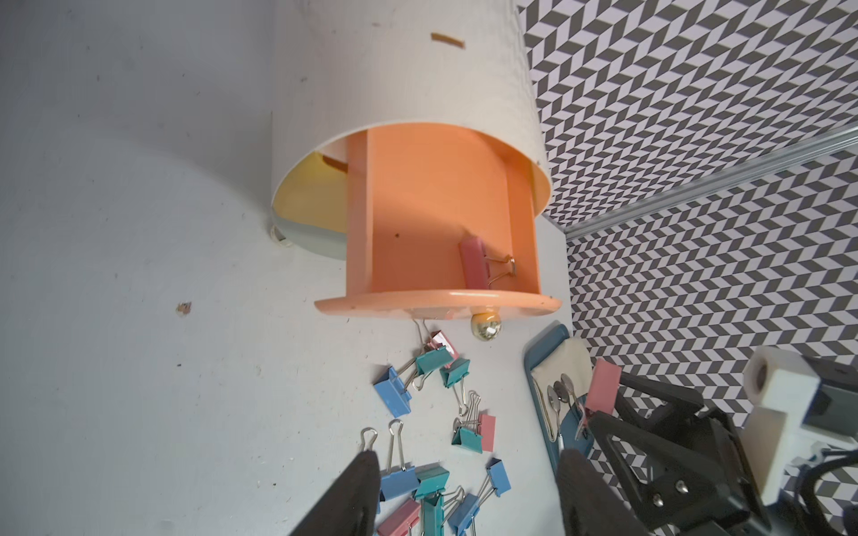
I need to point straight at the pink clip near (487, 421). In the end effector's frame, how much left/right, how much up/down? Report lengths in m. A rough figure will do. right 0.06, down 0.32
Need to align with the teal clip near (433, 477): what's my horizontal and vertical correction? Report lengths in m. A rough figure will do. left 0.03, down 0.30
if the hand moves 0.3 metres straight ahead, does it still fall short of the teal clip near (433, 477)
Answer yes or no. no
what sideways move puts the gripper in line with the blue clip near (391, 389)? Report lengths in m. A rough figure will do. left 0.08
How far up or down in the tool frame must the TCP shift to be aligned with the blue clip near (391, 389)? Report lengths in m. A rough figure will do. down 0.19
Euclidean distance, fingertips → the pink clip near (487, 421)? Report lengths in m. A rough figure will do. 0.44
